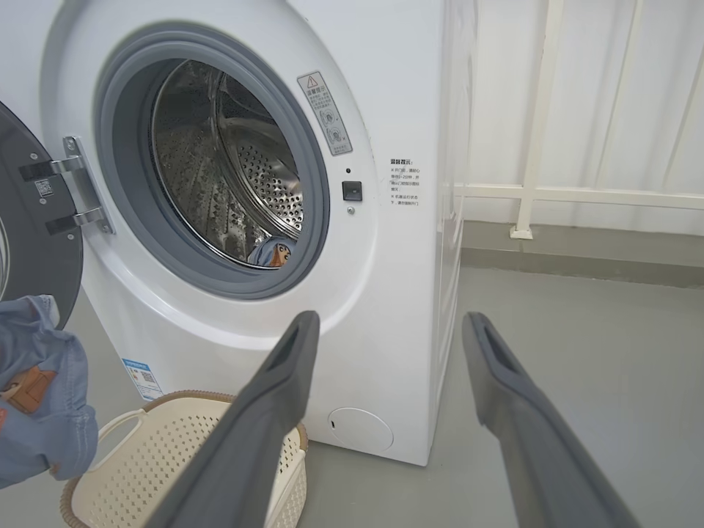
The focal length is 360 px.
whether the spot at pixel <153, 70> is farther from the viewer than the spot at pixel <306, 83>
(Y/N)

Y.

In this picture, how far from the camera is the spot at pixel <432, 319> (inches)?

~15.5 in.

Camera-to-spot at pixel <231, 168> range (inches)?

~30.2 in.

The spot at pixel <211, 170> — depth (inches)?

~28.3 in.

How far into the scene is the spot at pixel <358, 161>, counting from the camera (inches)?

~13.9 in.

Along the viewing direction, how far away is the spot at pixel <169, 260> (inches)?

~20.3 in.

